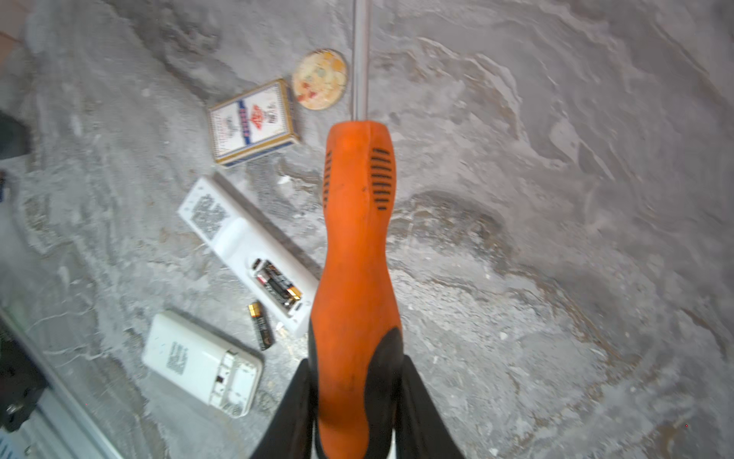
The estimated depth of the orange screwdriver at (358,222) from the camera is 7.0 cm.
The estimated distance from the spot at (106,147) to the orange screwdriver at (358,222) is 40.7 cm.
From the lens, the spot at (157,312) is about 28.5 cm away.
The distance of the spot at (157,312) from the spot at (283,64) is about 29.1 cm.
